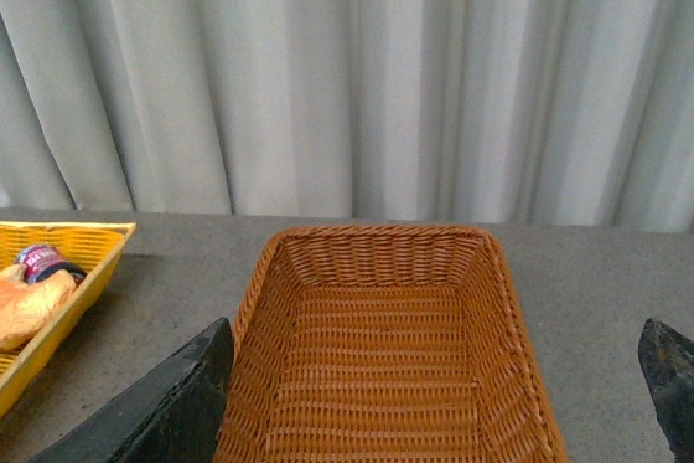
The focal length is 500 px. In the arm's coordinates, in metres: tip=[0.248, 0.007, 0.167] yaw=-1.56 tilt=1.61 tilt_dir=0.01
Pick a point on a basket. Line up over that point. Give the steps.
Basket: at (387, 389)
Going straight down, the gripper lands: below the image
Error right in the image ≈ -0.013 m
Error up in the image ≈ 0.229 m
Image right, in the arm's axes = (cos(yaw), sin(yaw)) = (cos(-1.56), sin(-1.56)) = (0.011, -1.000)
Image up, in the arm's axes = (-sin(yaw), cos(yaw)) = (1.000, 0.011)
Move = error right × image right + error up × image up = -0.013 × (0.011, -1.000) + 0.229 × (1.000, 0.011) = (0.229, 0.016) m
Target = tip + move = (0.248, 0.007) + (0.229, 0.016) = (0.477, 0.023) m
Distance to move = √(0.229² + 0.016²) = 0.230 m
Lined up before the move (within 0.02 m)? 0.230 ≥ 0.02, so no
